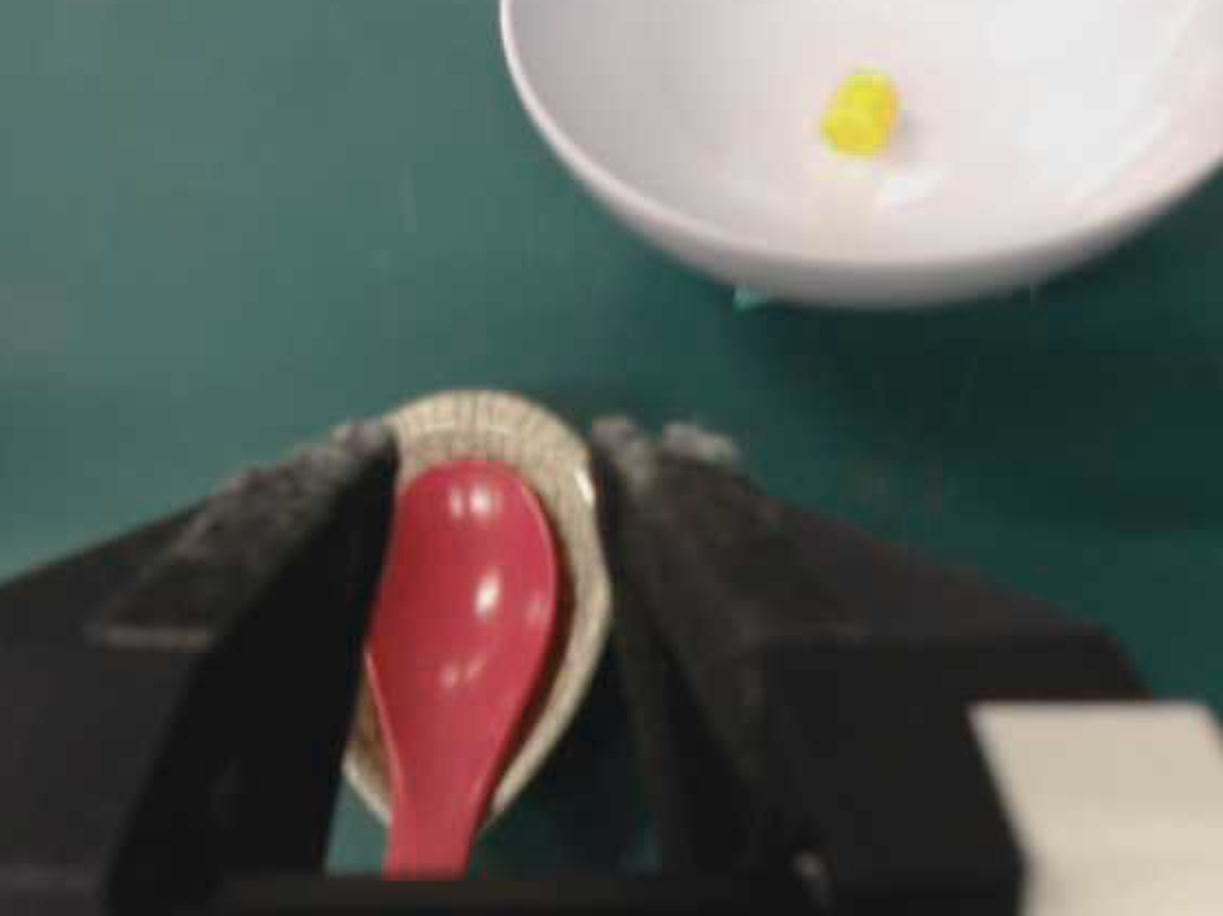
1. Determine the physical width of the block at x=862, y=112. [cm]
1.7 centimeters.
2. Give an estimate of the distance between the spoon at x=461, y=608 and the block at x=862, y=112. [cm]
14.0 centimeters.
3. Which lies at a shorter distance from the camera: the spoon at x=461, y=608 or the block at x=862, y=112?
The spoon.
